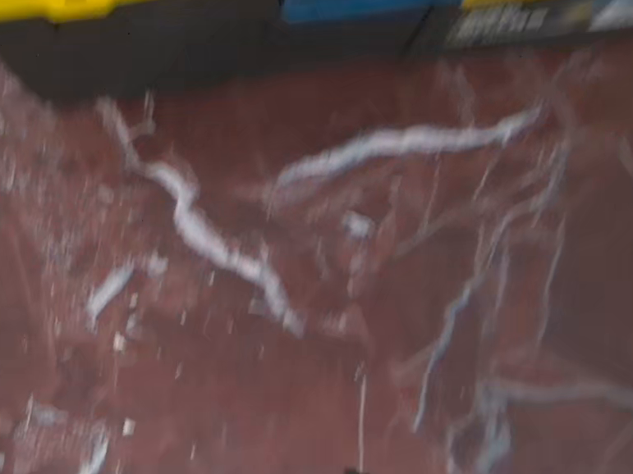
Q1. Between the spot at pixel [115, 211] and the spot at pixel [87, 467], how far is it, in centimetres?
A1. 12.7 centimetres

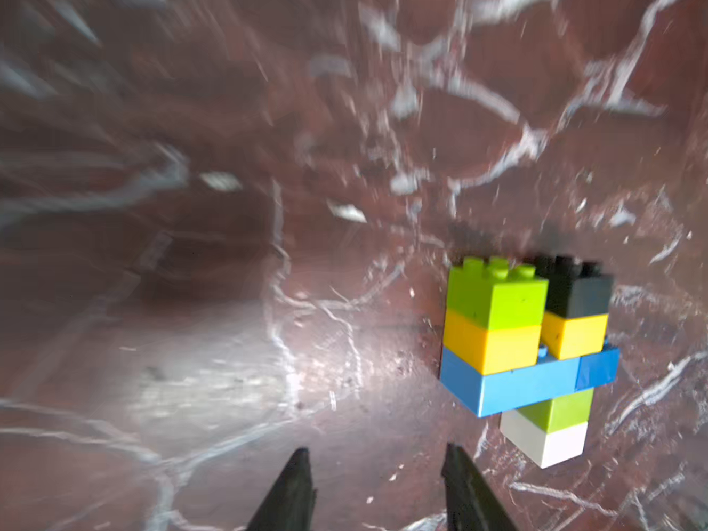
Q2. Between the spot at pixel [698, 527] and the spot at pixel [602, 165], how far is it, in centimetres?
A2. 41.9 centimetres

